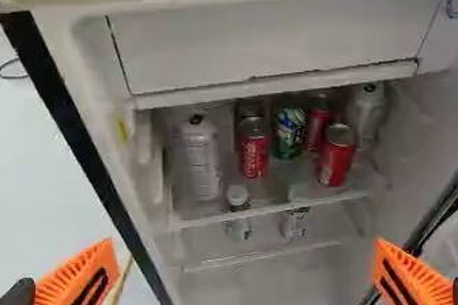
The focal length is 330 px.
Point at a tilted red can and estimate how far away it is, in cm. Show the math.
Pixel: (337, 155)
Edge pixels: (329, 186), (343, 125)
Apparent span = √((343 − 329)² + (186 − 125)²) = 63 px
Physical span ≈ 10.8 cm
Depth = focal length × physical span ÷ apparent span = 330 × 10.8 ÷ 63 = 56.6 cm
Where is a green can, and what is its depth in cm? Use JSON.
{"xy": [288, 130], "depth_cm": 56.0}
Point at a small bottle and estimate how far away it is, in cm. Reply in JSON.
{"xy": [240, 202], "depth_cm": 60.5}
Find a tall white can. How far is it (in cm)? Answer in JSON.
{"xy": [199, 158], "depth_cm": 47.9}
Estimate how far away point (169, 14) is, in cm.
28.4
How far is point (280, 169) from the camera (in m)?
0.63
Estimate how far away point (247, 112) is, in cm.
56.3
